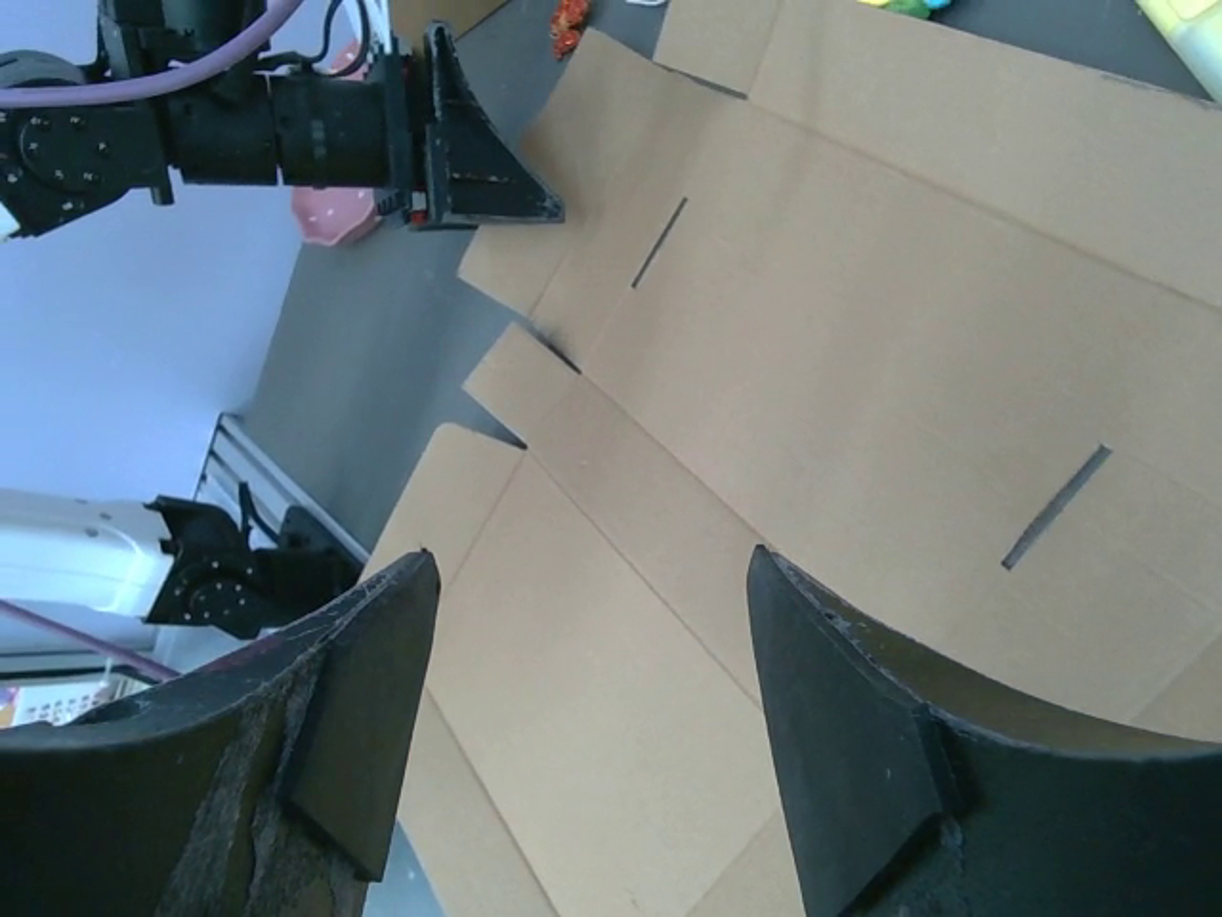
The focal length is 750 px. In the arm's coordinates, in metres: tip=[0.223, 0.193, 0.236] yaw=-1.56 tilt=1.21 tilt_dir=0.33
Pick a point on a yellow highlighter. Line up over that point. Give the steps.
Yellow highlighter: at (1190, 37)
Going straight down, the gripper lands at: (931, 603)
Error right in the picture ≈ 0.117 m
Error up in the picture ≈ 0.203 m
Picture right, in the arm's axes = (cos(yaw), sin(yaw)) = (cos(-1.56), sin(-1.56)) = (0.011, -1.000)
Picture up, in the arm's axes = (-sin(yaw), cos(yaw)) = (1.000, 0.011)
Move = error right × picture right + error up × picture up = 0.117 × (0.011, -1.000) + 0.203 × (1.000, 0.011) = (0.204, -0.115) m
Target = tip + move = (0.223, 0.193) + (0.204, -0.115) = (0.427, 0.078) m
Length of the move = √(0.204² + (-0.115)²) = 0.234 m
Lined up already (within 0.02 m)? 0.234 ≥ 0.02, so no
